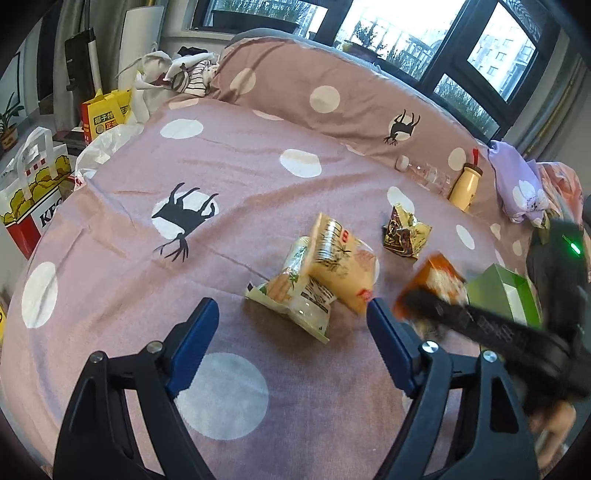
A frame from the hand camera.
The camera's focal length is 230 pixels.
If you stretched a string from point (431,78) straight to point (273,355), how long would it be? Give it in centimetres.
133.6 centimetres
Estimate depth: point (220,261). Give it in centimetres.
19.8 centimetres
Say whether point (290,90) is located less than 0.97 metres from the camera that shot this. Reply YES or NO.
YES
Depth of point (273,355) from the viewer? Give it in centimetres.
16.5 centimetres
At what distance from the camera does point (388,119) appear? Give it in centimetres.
45.6 centimetres
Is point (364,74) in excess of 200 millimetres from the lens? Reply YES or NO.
YES
